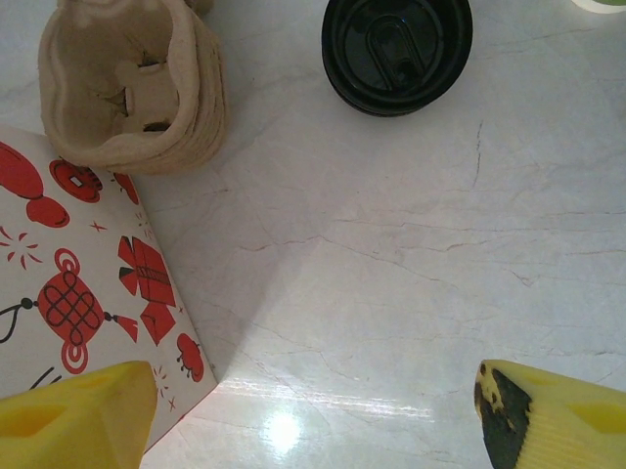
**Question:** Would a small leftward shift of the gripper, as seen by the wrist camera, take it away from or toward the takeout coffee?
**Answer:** away from

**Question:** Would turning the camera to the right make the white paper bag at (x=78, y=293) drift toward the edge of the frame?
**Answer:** yes

